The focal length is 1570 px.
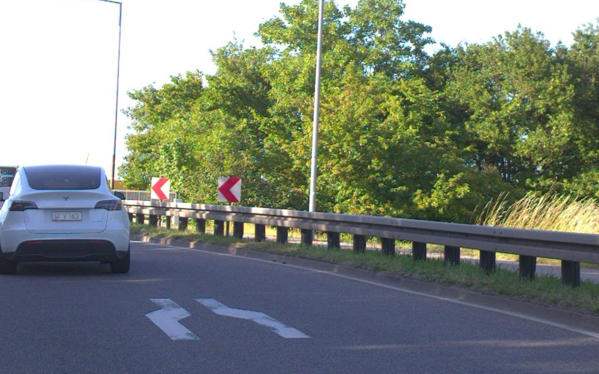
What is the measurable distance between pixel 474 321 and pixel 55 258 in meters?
7.73

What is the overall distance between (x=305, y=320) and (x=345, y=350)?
2894 millimetres

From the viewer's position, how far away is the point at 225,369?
40.1 feet

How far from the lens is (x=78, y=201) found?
22089 mm

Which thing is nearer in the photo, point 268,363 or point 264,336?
point 268,363

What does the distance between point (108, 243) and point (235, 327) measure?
706 cm

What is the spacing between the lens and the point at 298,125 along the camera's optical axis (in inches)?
2280

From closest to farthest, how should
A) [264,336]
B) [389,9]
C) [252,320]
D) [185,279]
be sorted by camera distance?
[264,336] → [252,320] → [185,279] → [389,9]

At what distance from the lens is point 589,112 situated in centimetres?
5726

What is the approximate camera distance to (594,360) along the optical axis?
504 inches

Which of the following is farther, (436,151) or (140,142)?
(140,142)

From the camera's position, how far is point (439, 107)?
57.7 meters

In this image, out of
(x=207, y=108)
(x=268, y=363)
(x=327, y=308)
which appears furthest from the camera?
(x=207, y=108)

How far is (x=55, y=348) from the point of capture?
44.8ft

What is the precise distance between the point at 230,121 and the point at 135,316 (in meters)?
33.2

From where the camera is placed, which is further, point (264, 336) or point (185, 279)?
point (185, 279)

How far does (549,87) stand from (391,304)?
39816 millimetres

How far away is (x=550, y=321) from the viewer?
640 inches

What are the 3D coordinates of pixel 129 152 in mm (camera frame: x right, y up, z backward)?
(-6747, 1360, -62443)

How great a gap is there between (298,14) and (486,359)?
51268 mm

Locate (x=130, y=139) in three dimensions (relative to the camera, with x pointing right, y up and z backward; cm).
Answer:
(-671, 190, -6250)

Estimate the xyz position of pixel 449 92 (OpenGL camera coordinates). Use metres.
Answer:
(6.05, 3.77, -63.28)

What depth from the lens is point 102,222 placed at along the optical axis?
22199 millimetres
